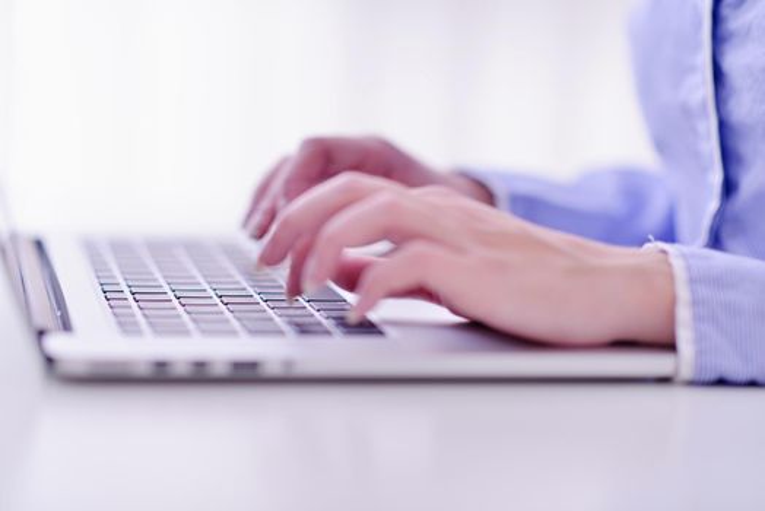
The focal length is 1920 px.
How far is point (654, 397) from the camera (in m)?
0.651
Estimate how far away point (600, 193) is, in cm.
110.5
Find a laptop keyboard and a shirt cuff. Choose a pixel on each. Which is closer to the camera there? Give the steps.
Laptop keyboard: at (208, 292), depth ≈ 76.4 cm
Shirt cuff: at (681, 313), depth ≈ 68.6 cm
Depths: 68.6 < 76.4
Answer: shirt cuff
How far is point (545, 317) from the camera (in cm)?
66.9
